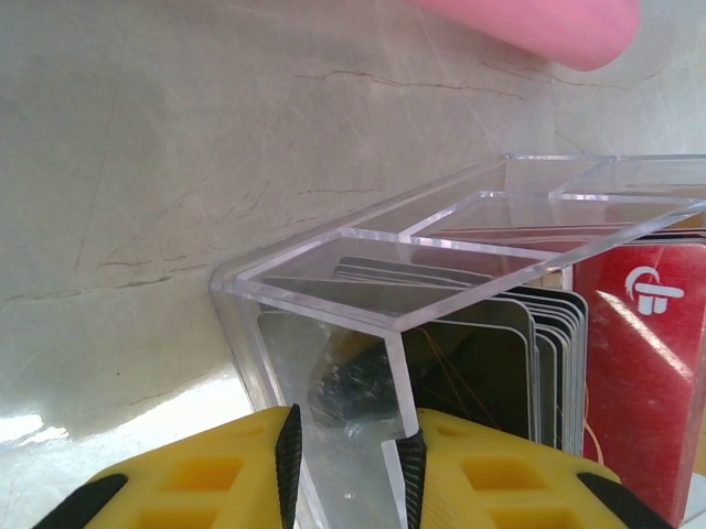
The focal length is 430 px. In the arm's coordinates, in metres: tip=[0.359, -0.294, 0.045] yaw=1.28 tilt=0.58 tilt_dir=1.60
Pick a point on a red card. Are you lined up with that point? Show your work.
Red card: at (643, 291)
Spot straight below the gripper: (350, 429)
Error right in the picture ≈ 0.046 m
Error up in the picture ≈ 0.032 m
Picture right, in the arm's axes = (cos(yaw), sin(yaw)) = (cos(1.28), sin(1.28)) = (0.287, 0.958)
Picture up, in the arm's axes = (-sin(yaw), cos(yaw)) = (-0.958, 0.287)
Move = error right * picture right + error up * picture up = 0.046 * (0.287, 0.958) + 0.032 * (-0.958, 0.287) = (-0.017, 0.053) m
New position = tip + move = (0.359, -0.294) + (-0.017, 0.053) = (0.342, -0.241) m
Length of the move = sqrt((-0.017)^2 + 0.053^2) = 0.056 m
Lined up (within 0.02 m)? 0.056 >= 0.02, so no
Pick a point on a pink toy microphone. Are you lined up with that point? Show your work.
Pink toy microphone: at (579, 33)
Spot straight below the gripper: (350, 429)
Error right in the picture ≈ 0.067 m
Error up in the picture ≈ 0.085 m
Picture right, in the arm's axes = (cos(yaw), sin(yaw)) = (cos(1.28), sin(1.28)) = (0.287, 0.958)
Picture up, in the arm's axes = (-sin(yaw), cos(yaw)) = (-0.958, 0.287)
Move = error right * picture right + error up * picture up = 0.067 * (0.287, 0.958) + 0.085 * (-0.958, 0.287) = (-0.062, 0.089) m
New position = tip + move = (0.359, -0.294) + (-0.062, 0.089) = (0.297, -0.205) m
Length of the move = sqrt((-0.062)^2 + 0.089^2) = 0.108 m
Lined up (within 0.02 m)? 0.108 >= 0.02, so no
